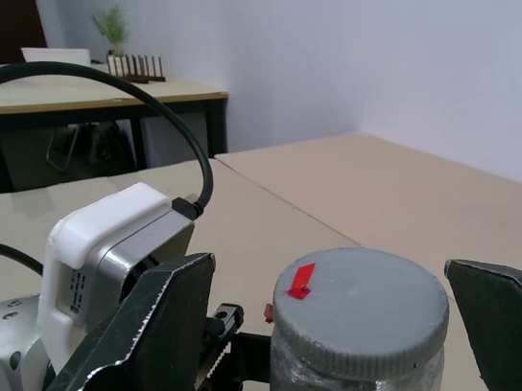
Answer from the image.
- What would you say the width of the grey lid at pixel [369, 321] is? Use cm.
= 4.3
